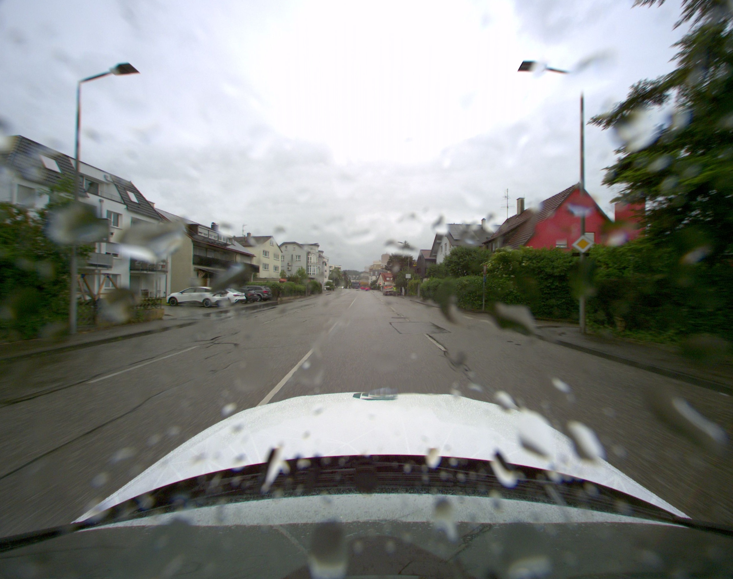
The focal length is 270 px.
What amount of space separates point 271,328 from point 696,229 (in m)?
12.4

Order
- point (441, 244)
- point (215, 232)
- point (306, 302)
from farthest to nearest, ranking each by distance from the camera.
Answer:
point (441, 244)
point (215, 232)
point (306, 302)

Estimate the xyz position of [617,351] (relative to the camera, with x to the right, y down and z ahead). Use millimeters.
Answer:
(5270, 1351, 5885)

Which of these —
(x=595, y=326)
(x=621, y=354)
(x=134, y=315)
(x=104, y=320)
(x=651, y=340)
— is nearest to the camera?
(x=621, y=354)

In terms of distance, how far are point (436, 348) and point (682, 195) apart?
20.4 ft

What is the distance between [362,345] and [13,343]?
9524 millimetres

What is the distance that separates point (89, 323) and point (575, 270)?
23192mm

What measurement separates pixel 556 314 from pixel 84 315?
2307 centimetres

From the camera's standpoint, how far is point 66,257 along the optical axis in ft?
29.4

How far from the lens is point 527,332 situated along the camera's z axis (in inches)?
344

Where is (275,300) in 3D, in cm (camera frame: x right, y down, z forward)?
(-1058, 141, 3025)

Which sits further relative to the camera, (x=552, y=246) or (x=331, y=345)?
(x=552, y=246)

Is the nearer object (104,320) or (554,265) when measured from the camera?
(104,320)

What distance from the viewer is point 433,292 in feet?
88.0

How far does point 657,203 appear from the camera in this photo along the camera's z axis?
19.5ft

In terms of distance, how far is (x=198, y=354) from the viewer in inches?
256

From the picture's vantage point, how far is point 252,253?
5462cm

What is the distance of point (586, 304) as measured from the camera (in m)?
8.81

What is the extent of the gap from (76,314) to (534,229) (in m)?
26.6

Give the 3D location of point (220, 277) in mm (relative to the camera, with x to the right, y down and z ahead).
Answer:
(-21076, -1417, 38202)

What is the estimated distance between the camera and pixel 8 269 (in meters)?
7.40

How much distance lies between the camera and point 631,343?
6.96m

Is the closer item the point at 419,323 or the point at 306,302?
the point at 419,323
